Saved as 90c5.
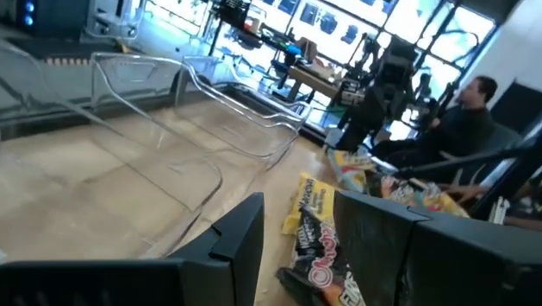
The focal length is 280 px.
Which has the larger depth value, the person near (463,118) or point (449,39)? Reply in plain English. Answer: Point (449,39) lies farther out.
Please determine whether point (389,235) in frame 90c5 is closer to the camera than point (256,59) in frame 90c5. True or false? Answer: True
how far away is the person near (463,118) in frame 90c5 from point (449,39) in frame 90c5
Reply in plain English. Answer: I get 2.44 meters.
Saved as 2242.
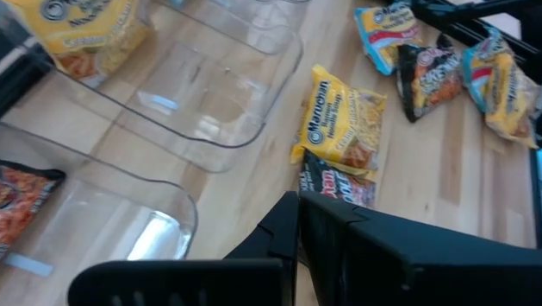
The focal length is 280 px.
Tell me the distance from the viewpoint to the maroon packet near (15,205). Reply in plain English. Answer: Approximately 0.25 meters.
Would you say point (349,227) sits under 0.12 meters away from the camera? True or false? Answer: True
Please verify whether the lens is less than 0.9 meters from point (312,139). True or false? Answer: True
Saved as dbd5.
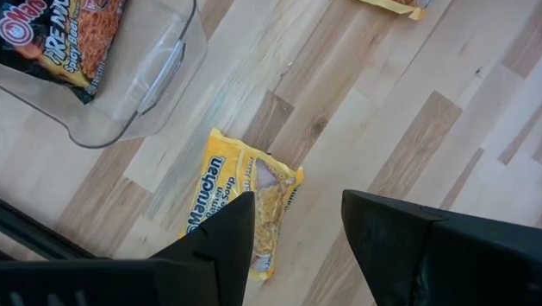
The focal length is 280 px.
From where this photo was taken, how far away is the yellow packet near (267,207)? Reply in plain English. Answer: I'd say 0.30 meters.
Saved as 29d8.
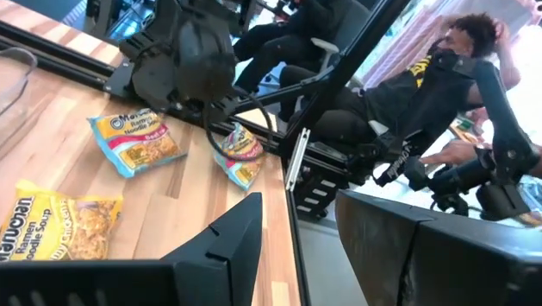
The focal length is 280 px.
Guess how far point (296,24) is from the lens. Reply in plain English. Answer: It's about 2.34 meters away.
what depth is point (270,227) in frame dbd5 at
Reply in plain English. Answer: It's 0.30 meters away.
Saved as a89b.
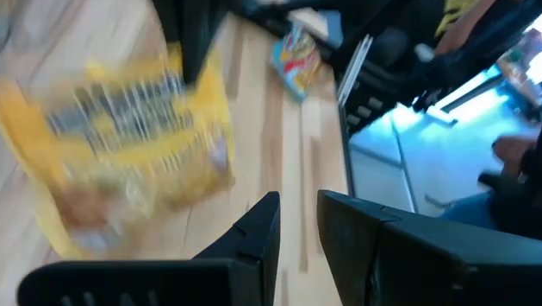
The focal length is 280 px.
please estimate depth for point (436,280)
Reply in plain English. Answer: Depth: 0.04 meters.
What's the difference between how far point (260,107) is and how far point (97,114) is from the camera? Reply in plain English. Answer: It's 0.33 meters farther away.
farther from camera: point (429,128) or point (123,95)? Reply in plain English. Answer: Point (429,128) sits farther back.
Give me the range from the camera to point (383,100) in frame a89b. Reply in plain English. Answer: 0.78 meters from the camera.
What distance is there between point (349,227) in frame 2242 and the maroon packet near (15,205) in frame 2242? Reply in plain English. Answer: Looks like 0.31 meters.
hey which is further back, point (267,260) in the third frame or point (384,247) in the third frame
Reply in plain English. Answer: Point (267,260) in the third frame is farther.
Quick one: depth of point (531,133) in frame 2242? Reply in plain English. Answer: Roughly 0.48 meters.
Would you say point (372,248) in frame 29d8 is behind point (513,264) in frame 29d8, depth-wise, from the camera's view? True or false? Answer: True
